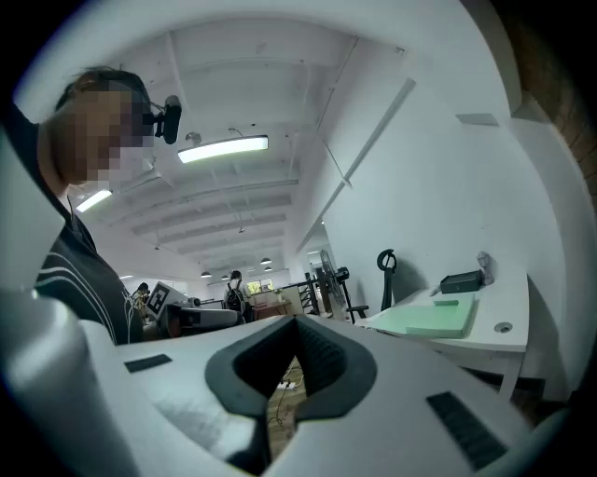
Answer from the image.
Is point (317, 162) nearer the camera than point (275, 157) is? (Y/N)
Y

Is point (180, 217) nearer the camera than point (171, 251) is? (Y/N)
Y

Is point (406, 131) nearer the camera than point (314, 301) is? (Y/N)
Y

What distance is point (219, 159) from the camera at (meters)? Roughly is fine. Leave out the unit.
2.3

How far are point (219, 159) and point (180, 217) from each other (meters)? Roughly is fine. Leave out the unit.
2.3

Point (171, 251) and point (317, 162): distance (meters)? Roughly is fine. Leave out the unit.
6.0

